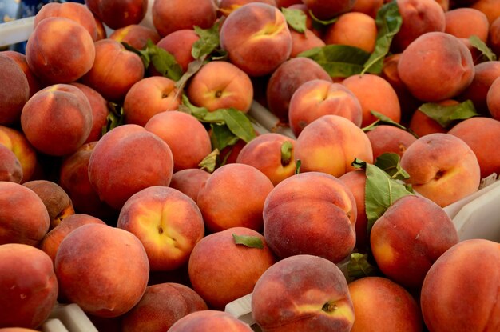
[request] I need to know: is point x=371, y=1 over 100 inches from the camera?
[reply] Nope.
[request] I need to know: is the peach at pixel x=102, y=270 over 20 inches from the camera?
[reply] Yep.
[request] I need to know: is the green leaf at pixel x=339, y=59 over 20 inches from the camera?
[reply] Yep.
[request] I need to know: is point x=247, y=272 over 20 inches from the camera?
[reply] Yep.
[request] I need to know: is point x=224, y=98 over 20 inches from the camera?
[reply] Yep.
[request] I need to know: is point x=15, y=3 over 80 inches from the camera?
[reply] Nope.
